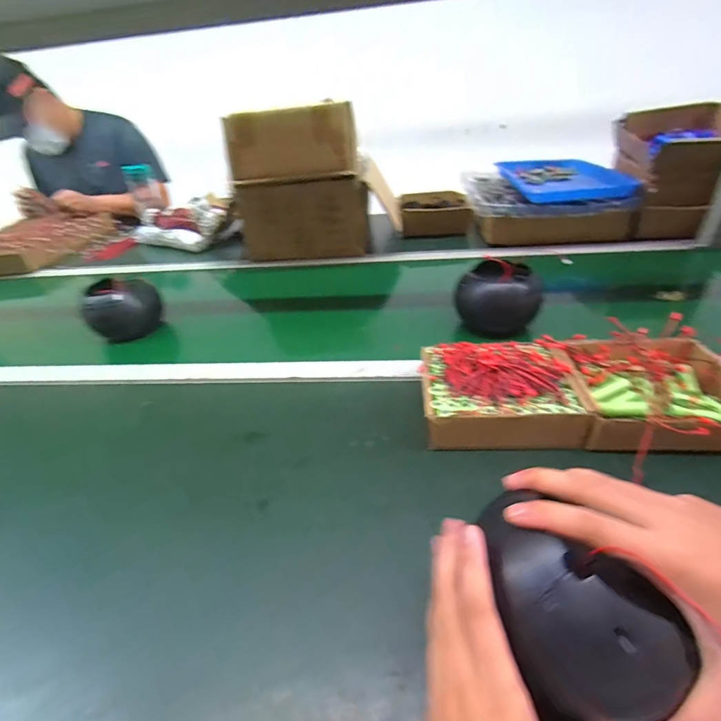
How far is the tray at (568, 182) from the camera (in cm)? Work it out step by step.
Opposite edges: (509, 183), (637, 179)
Real size ≈ 34.1 cm
Size in the image = √((637 - 509)² + (183 - 179)²) = 128 px
Focal length ≈ 380 px
Distance from the camera = focal length × real size / size in the image = 380 × 34.1 / 128 = 101.2 cm
